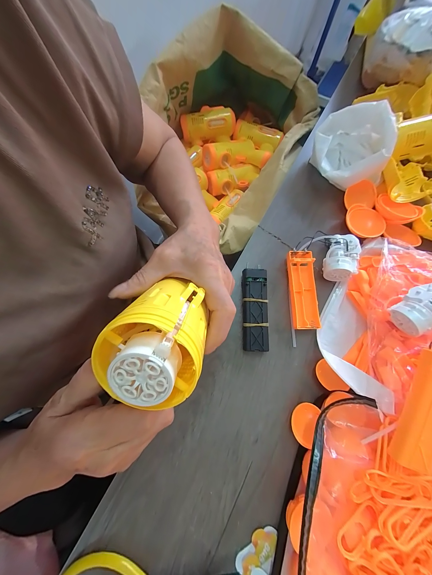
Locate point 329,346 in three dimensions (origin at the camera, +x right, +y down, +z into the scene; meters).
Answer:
(0.155, 0.081, 0.272)

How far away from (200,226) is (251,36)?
1.582ft

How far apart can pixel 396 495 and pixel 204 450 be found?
0.195m

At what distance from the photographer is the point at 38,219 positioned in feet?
0.477

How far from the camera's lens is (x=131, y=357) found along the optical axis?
10.2 cm

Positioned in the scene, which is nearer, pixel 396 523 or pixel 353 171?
pixel 396 523

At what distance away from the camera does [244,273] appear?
273mm

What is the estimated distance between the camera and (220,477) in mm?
227

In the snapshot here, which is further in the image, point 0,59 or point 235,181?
point 235,181

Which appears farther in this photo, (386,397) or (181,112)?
(181,112)

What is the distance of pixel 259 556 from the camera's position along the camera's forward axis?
208 mm

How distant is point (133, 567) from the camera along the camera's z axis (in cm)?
20.0

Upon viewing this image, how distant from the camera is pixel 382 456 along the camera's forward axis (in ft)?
0.676

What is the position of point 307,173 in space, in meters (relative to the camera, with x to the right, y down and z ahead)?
(0.166, -0.206, 0.358)

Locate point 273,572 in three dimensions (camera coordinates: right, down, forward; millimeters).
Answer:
(58, 289, 200)

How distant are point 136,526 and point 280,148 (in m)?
0.601

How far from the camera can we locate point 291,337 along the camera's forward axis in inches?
10.76

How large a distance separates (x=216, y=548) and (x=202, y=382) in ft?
0.538

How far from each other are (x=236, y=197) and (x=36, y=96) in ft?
1.368

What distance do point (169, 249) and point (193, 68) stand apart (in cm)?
47.5

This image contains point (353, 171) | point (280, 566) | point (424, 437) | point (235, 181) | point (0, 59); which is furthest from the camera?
point (235, 181)

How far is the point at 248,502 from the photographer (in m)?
0.223

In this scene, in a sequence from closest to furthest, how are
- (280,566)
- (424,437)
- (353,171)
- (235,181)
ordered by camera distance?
1. (424,437)
2. (280,566)
3. (353,171)
4. (235,181)
